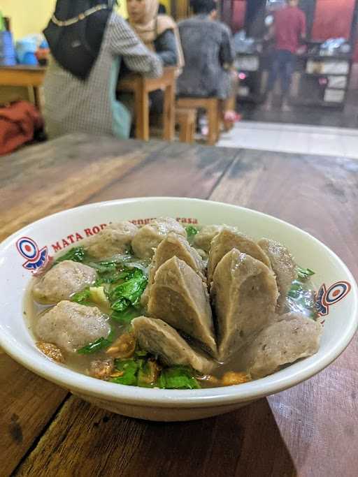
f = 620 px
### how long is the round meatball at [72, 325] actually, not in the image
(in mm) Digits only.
40

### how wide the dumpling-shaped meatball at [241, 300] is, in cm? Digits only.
3.2

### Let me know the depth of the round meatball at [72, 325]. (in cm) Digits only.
33.3

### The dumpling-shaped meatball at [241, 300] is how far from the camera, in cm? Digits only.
30.3

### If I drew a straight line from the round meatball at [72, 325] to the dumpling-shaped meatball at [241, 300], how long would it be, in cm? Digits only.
9.4

